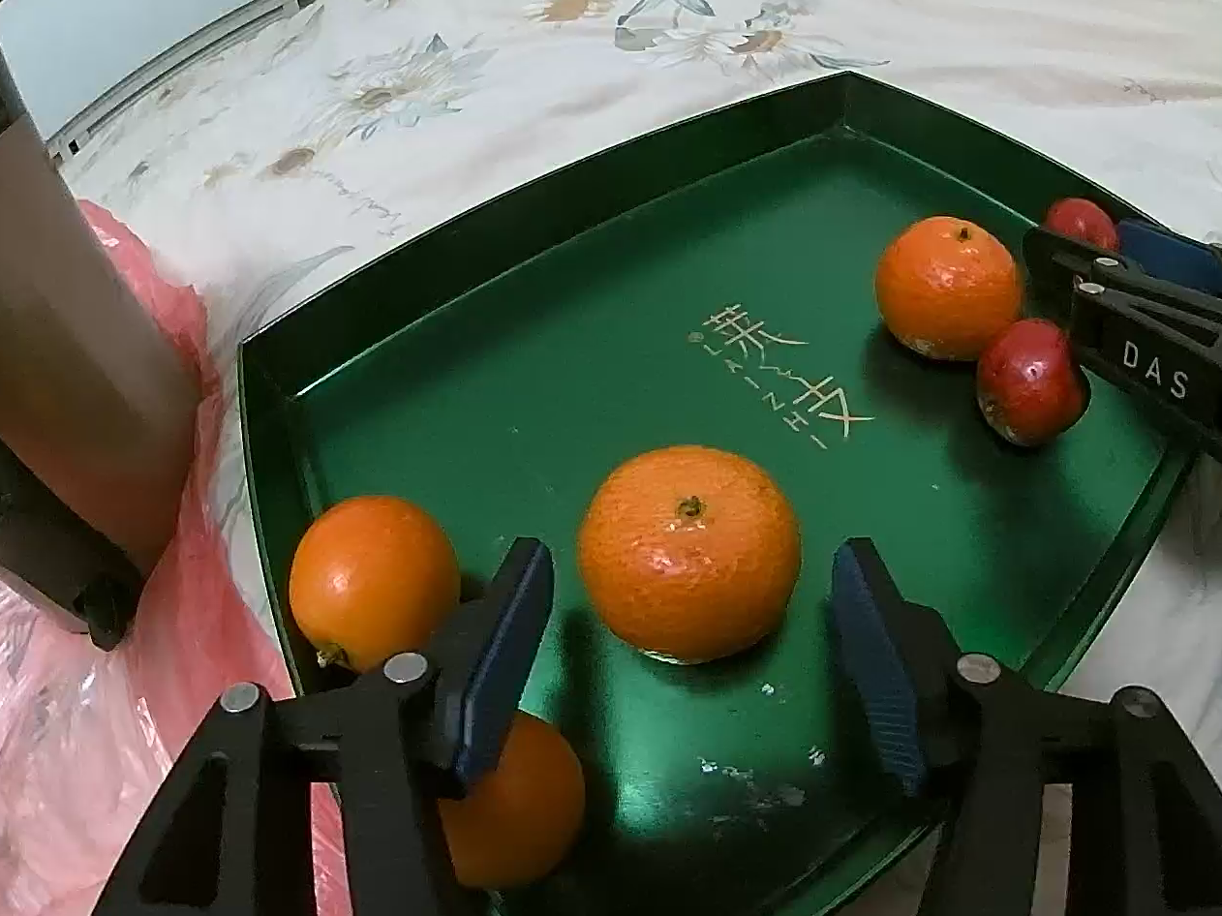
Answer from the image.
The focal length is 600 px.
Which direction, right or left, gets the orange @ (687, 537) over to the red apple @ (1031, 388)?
right
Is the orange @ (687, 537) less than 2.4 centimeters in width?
no
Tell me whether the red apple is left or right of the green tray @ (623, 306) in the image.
right
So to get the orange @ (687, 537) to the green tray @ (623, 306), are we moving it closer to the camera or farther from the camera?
farther
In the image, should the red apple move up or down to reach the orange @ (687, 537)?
down
